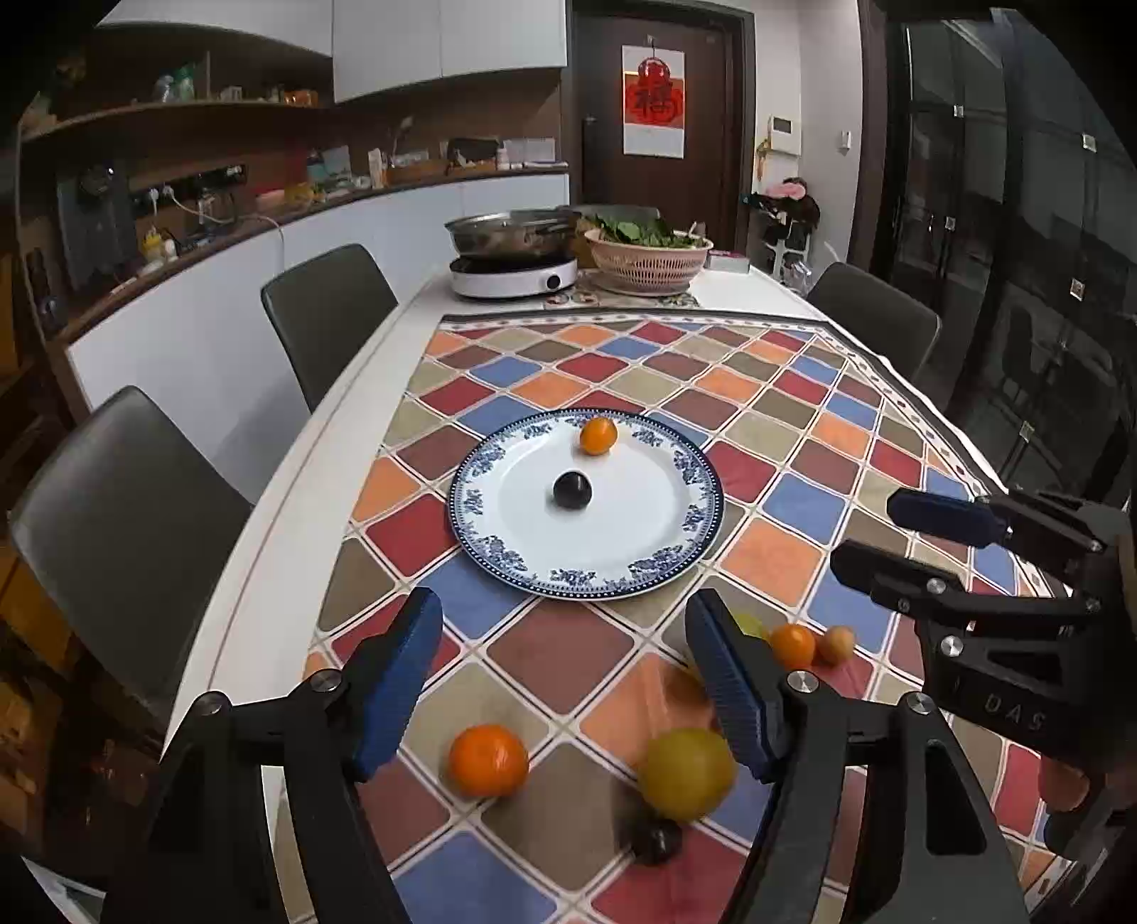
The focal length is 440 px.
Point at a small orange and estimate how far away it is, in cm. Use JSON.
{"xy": [597, 434], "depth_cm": 38.2}
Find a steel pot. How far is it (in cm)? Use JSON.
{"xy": [512, 237], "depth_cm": 66.2}
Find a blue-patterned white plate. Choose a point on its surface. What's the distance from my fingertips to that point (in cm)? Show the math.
Where the fingertips would meet: pixel (562, 597), depth: about 13.1 cm
Blue-patterned white plate: pixel (641, 527), depth: about 32.4 cm
Forward = object depth - fingertip depth = 32.4 - 13.1 = 19.3 cm
Right of the fingertips: about 5.9 cm
Down from the fingertips: about -0.2 cm
Straight-line distance = sqrt(forward^2 + right^2 + down^2) = sqrt(19.3^2 + 5.9^2 + (-0.2)^2) = 20.2 cm
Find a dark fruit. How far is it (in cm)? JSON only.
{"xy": [657, 842], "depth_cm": 14.9}
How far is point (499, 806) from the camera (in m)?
0.181
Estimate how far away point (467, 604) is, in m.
0.281
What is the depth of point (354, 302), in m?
0.796
